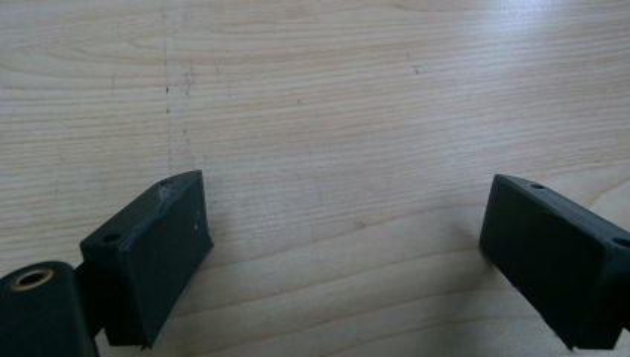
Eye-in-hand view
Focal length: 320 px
### Find the distance between the surface at x=412, y=31 and the camera. Measure in centimetres. A rough figure will do.
14 centimeters.

### What's the camera depth reading for the surface at x=354, y=60? Measure in centimetres. A rough figure will do.
13 centimeters.

### how far away is the surface at x=318, y=275 from the camera in this shot
Measure in centimetres. A rough figure will do.
10 centimeters.

